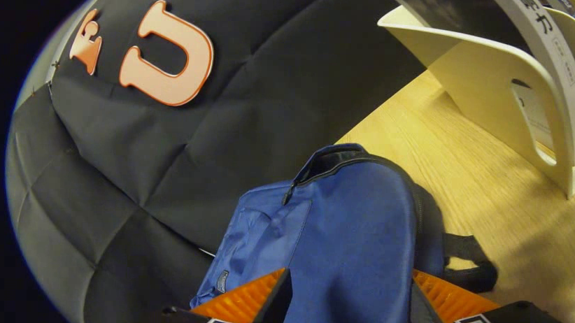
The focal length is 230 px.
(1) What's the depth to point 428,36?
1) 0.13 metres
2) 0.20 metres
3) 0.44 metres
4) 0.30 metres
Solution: 1) 0.13 metres
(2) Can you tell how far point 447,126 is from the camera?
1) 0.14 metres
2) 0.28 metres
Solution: 2) 0.28 metres
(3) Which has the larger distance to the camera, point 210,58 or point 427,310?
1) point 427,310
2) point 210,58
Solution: 2) point 210,58
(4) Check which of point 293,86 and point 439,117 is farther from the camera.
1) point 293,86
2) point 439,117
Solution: 1) point 293,86
